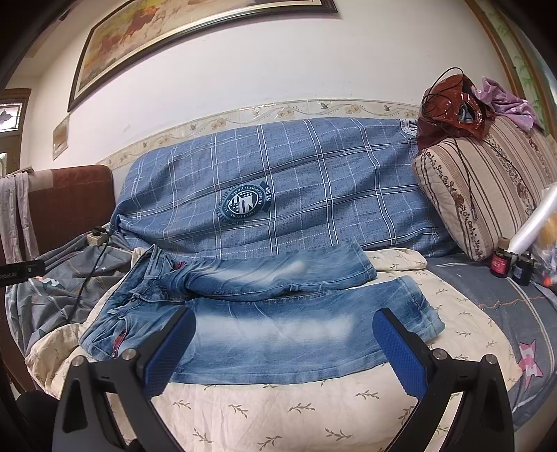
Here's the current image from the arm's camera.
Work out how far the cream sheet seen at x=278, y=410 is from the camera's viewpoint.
About 0.193 m.
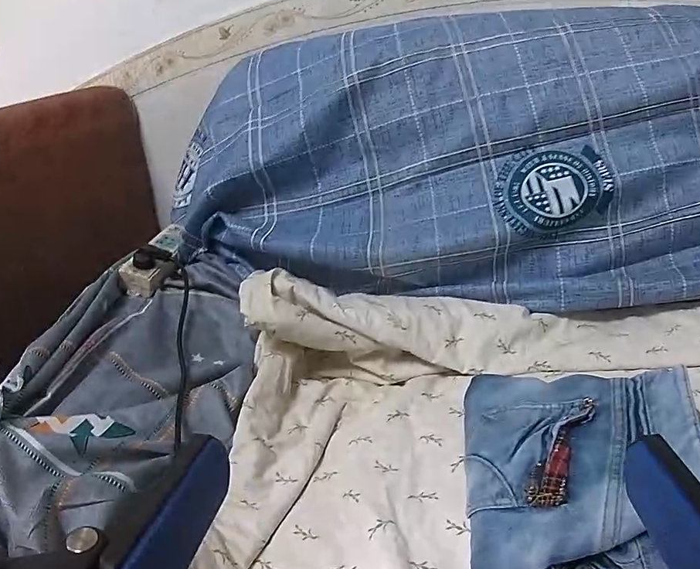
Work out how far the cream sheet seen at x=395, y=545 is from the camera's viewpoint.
About 0.331 m.
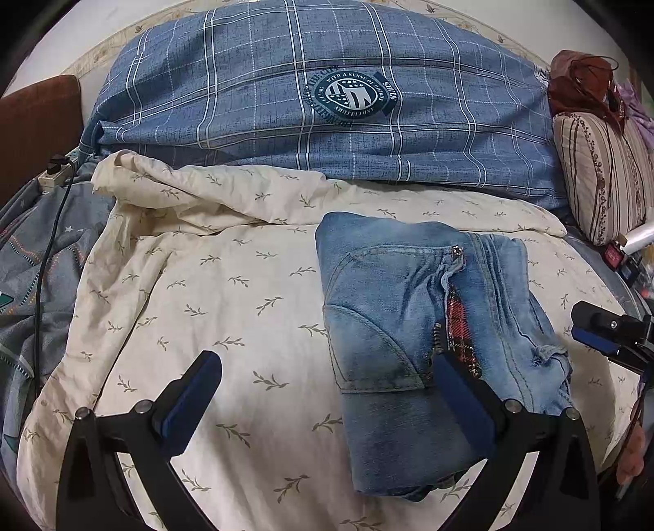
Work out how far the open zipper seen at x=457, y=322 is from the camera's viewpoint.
About 0.135 m.
